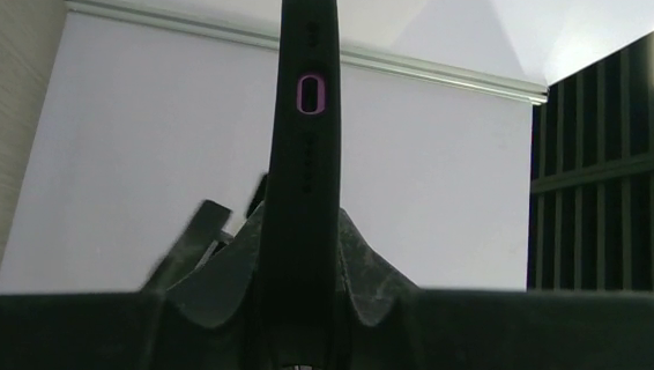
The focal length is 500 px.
Find the depth of the spot at column 94, row 149. A rough figure will do. Tell me briefly.
It's roughly 836mm from the lens.
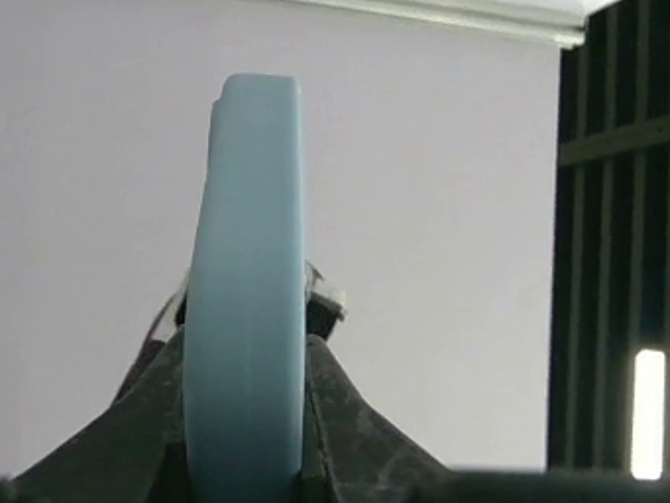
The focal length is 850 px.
Find the depth of the spot at column 450, row 417. A rough figure will do. Tell me briefly.
It's roughly 998mm from the lens.
